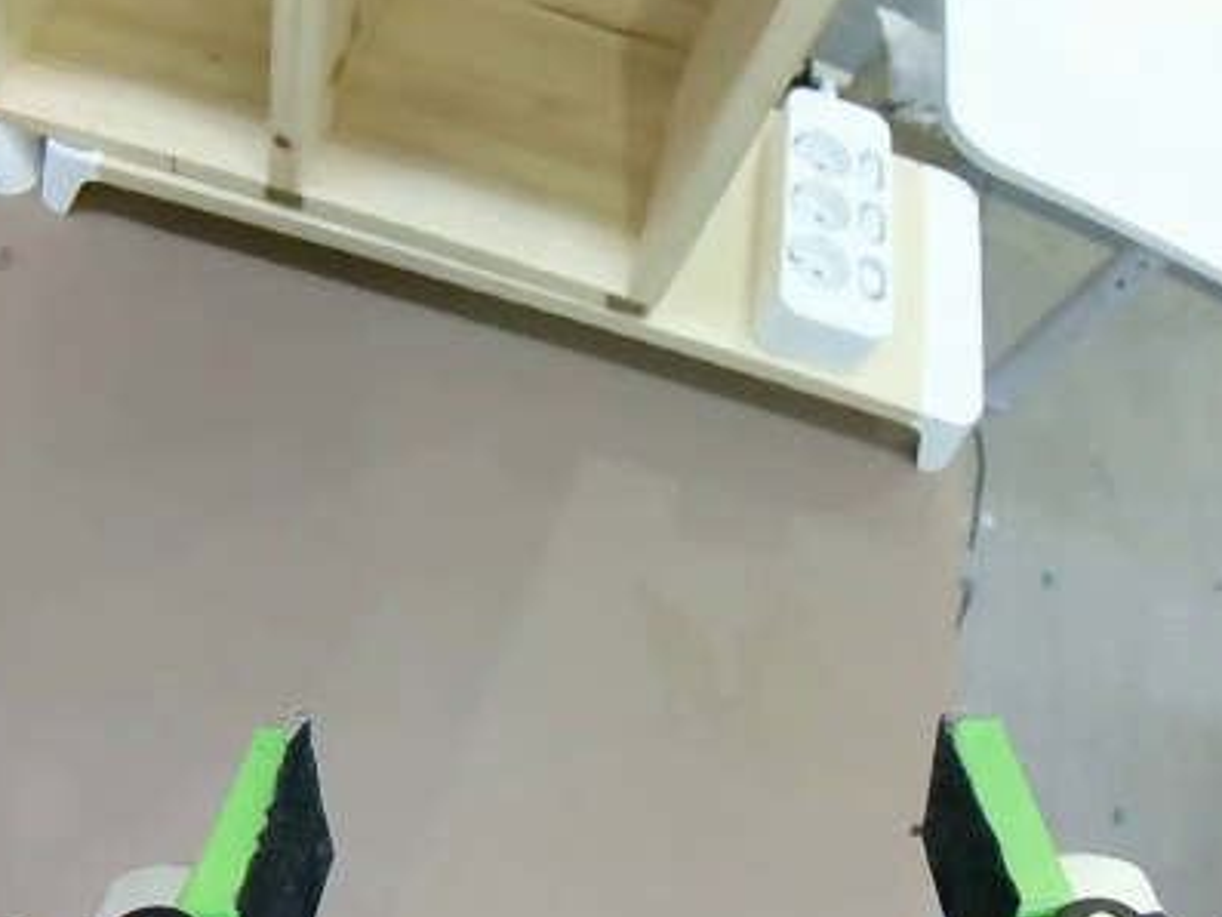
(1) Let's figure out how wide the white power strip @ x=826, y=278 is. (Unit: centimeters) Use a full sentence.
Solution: The width of the white power strip @ x=826, y=278 is 7.7 cm.
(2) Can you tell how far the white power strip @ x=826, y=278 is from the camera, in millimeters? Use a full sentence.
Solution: The distance between the lens and the white power strip @ x=826, y=278 is 595 mm.
